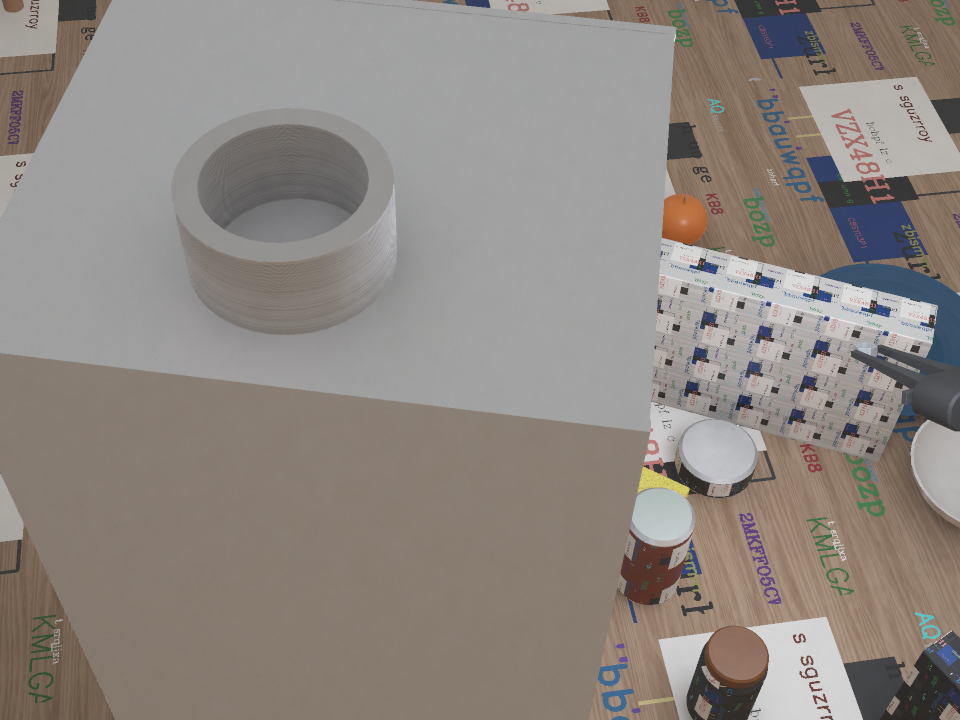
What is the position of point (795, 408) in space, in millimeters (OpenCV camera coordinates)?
(338, 52, 1410)

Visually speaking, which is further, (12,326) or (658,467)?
(658,467)

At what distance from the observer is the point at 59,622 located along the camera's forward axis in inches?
50.87

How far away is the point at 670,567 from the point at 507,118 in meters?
0.680

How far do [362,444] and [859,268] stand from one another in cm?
112.3

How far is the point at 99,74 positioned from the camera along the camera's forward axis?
27.61 inches

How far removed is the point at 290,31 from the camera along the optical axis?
0.728m

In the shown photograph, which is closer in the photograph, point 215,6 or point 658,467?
point 215,6

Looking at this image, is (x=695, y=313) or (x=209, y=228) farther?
(x=695, y=313)

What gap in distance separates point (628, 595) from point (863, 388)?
0.324 metres

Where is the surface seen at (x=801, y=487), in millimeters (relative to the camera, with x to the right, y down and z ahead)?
(345, 137, 1412)

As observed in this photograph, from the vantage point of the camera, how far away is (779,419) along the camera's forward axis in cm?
143.2

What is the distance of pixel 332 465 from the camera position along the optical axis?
61.5 cm

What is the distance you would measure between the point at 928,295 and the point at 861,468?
269 mm

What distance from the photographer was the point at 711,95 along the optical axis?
5.956 feet

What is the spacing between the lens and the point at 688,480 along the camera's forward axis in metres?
1.396

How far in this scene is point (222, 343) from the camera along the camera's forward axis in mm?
588
